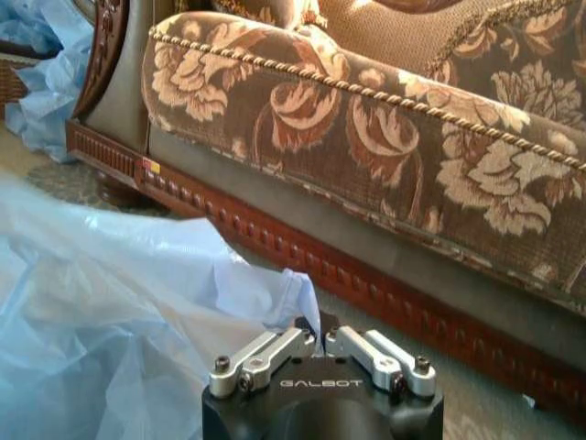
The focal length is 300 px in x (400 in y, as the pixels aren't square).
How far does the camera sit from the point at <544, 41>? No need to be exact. 39 in
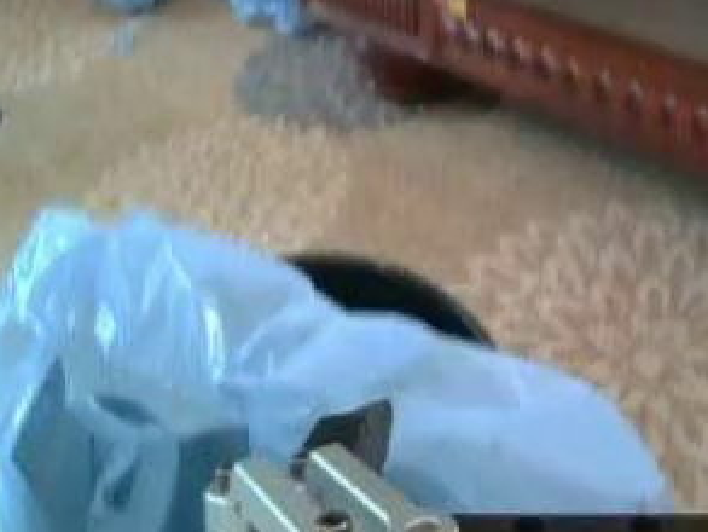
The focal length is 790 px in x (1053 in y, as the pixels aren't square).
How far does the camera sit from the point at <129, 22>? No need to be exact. 56 in
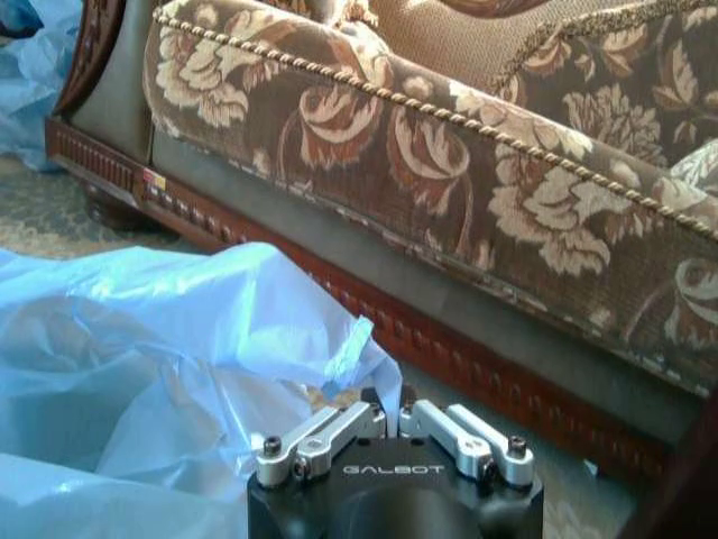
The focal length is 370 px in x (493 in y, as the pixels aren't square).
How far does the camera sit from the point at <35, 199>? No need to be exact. 34 in
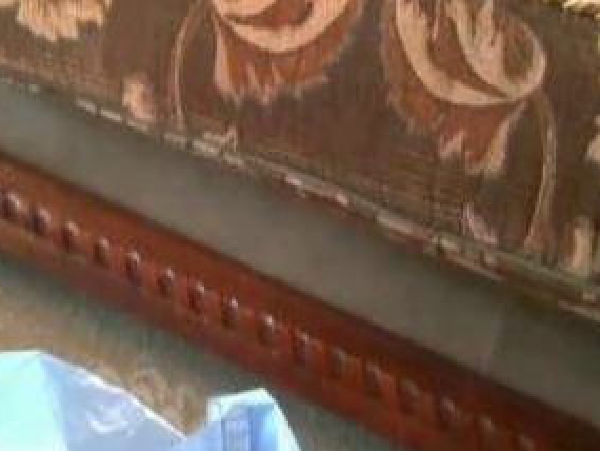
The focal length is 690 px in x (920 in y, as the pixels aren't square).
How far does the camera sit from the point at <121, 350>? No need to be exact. 34 in
